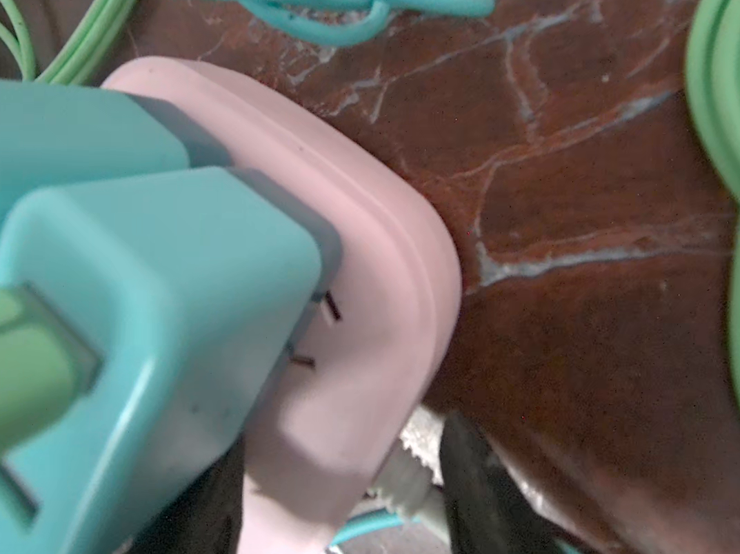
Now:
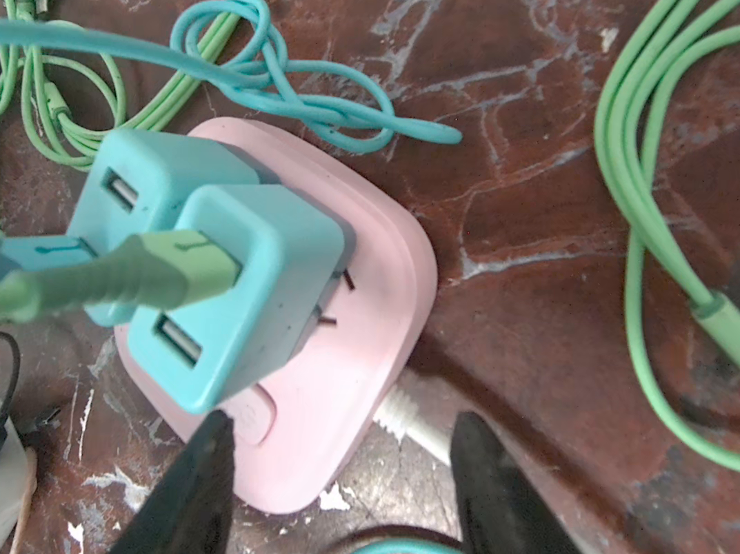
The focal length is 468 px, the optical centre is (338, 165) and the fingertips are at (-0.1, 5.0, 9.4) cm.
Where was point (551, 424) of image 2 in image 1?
[609, 488]
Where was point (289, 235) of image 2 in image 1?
[195, 290]
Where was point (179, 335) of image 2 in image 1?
[10, 472]
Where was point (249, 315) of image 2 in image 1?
[121, 446]
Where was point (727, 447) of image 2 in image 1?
out of view
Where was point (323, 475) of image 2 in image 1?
out of view
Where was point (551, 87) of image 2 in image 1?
[614, 1]
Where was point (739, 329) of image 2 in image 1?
out of view
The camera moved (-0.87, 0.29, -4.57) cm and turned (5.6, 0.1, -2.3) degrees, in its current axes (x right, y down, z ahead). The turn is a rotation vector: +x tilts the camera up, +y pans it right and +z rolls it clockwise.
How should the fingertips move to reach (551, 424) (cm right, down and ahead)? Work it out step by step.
In image 1: (609, 488)
Lens distortion: small
Corrected for the turn = (609, 488) rotated by (-5.6, -0.1, 2.3) degrees = (614, 572)
Parallax in y = 572 - 424 = 148 px
Pixels from centre = 572 - 165 = 407 px
Depth = (focal length * move down - pixels from centre * move ahead) / parallax = (468 * 0.29 - 407 * (-4.57)) / 148 = (135.72 - (-1859.99)) / 148 = 1995.71 / 148 = 13.5 cm
Right of the camera ≈ 6.2 cm
Down from the camera ≈ 7.0 cm
Offset = (right, down, depth) - fingertips = (6.2, 7.0, 13.5) - (-0.1, 5.0, 9.4) = (6.3, 2.0, 4.1) cm
Is that point where the fingertips would close? no
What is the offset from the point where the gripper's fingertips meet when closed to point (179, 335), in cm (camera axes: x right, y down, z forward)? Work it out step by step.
In image 1: (10, 472)
Lens distortion: small
Corrected for the turn = (10, 472) rotated by (-5.6, -0.1, 2.3) degrees = (-29, 528)
Parallax in x = -29 - 179 = -208 px
Pixels from centre = -29 - 338 = -367 px
Depth = (focal length * move right - pixels from centre * move ahead) / parallax = (468 * (-0.87) - (-367) * (-4.57)) / (-208) = (-407.16 - 1677.19) / (-208) = -2084.35 / (-208) = 10.0 cm
Right of the camera ≈ -3.4 cm
Down from the camera ≈ 3.4 cm
Offset = (right, down, depth) - fingertips = (-3.4, 3.4, 10.0) - (-0.1, 5.0, 9.4) = (-3.3, -1.6, 0.6) cm
Is that point where the fingertips would close? maybe
